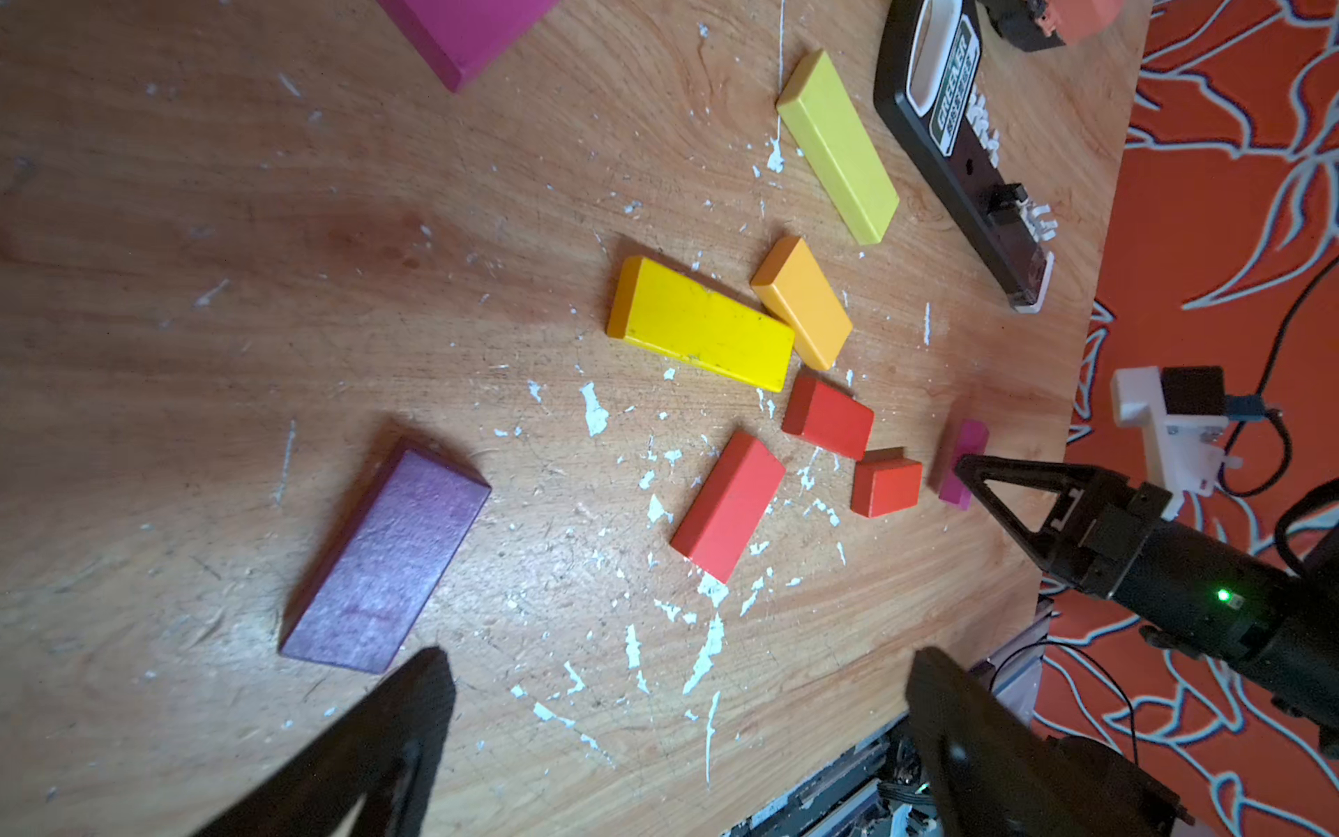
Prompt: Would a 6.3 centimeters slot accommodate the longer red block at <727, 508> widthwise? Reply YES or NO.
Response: YES

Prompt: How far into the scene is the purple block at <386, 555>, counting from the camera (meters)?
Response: ~0.134 meters

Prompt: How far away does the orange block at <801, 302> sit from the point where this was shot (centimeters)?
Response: ~22.3 centimeters

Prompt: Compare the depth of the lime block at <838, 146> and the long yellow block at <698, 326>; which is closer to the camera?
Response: the long yellow block

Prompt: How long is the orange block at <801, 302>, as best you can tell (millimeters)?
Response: ~64 millimeters

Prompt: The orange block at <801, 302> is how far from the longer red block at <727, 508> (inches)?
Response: ~3.8 inches

